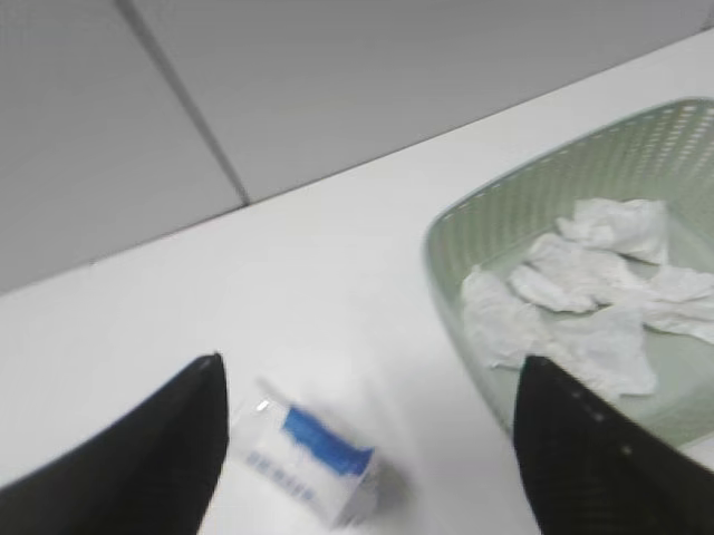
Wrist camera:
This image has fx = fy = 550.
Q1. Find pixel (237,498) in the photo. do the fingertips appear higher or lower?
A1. higher

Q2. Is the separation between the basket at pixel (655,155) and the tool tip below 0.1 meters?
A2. no

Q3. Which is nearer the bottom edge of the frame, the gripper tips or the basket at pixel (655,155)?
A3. the gripper tips

